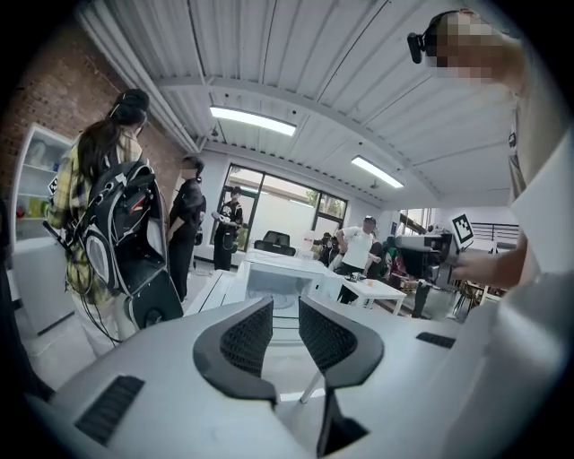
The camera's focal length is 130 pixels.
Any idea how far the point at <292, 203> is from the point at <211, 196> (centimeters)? Approximately 218.1 cm.
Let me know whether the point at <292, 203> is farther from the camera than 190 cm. yes
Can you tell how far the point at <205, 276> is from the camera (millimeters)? Its depth is about 2379 mm.
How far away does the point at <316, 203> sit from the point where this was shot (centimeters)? Close to 391.8 cm.
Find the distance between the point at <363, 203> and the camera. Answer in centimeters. I'd say 399.1 cm.
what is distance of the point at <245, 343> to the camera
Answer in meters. About 0.063 m.
